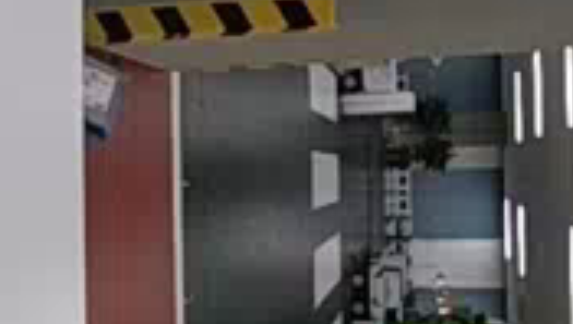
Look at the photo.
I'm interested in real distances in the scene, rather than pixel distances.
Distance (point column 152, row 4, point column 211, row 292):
1.9 metres
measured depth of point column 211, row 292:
3.6 metres
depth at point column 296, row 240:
5.9 metres
